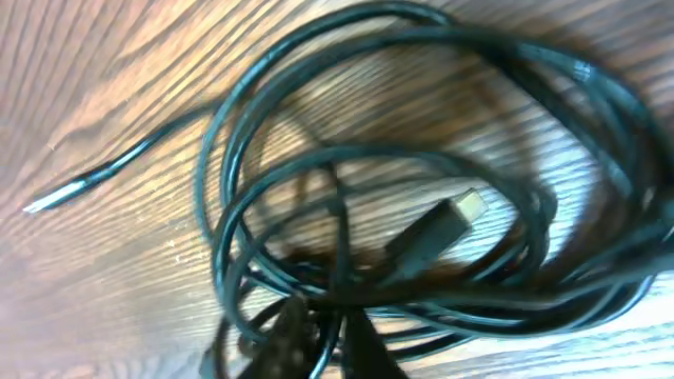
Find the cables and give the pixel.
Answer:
[422, 158]

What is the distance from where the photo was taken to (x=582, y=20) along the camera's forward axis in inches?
3.38

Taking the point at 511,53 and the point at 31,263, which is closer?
the point at 511,53

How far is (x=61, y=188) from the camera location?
21.1 centimetres

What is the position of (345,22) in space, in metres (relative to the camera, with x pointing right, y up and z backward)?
(0.004, 0.051, -0.106)

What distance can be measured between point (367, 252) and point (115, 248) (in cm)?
17.3

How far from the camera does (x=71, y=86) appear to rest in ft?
0.544

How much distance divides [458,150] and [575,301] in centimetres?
6.6

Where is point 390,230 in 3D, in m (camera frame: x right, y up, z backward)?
(0.022, -0.017, -0.135)

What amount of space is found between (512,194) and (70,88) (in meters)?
0.202

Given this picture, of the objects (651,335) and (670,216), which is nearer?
(670,216)

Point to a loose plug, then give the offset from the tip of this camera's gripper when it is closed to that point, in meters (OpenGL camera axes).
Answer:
(454, 215), offset (0.042, 0.025, -0.025)

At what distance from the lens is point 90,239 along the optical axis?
0.740 ft

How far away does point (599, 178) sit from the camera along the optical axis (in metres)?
0.100

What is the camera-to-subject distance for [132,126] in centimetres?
16.2

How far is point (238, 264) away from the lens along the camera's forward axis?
157 millimetres

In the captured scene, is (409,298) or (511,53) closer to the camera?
(511,53)

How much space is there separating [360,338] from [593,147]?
8.4 cm

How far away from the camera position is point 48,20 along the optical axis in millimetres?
152
